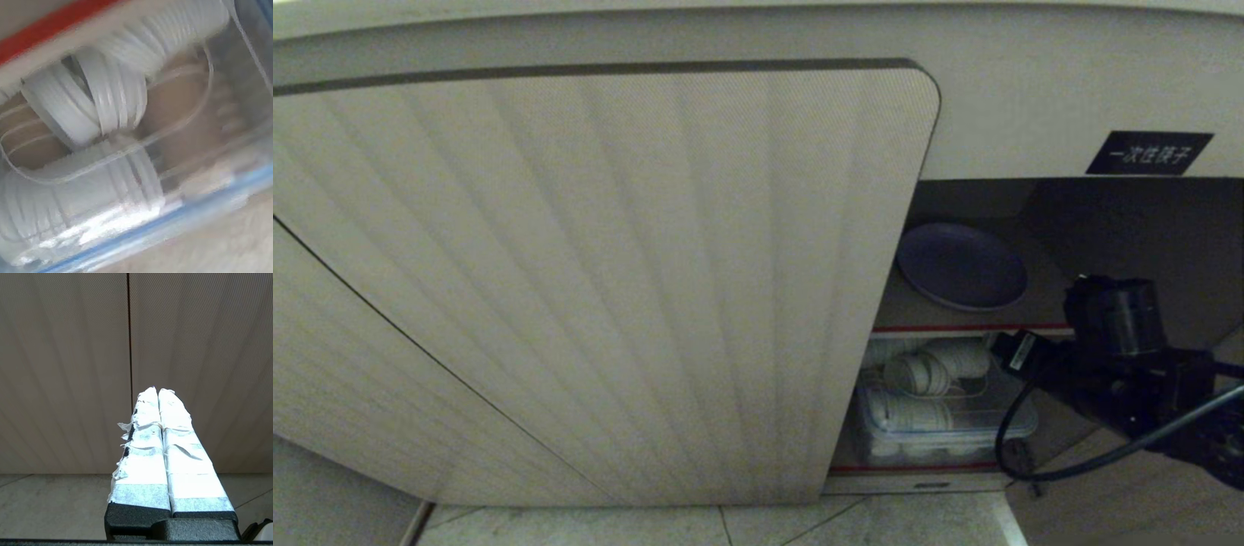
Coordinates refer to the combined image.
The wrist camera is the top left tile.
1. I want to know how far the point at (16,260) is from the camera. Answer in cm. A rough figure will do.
About 36 centimeters
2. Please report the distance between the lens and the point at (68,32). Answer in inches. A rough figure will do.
About 6 inches
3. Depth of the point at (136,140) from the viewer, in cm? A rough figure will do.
About 39 centimeters
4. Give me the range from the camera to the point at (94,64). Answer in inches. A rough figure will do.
About 15 inches
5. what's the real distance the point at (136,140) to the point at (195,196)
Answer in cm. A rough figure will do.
About 8 centimeters
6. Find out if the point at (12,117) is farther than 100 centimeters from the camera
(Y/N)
N
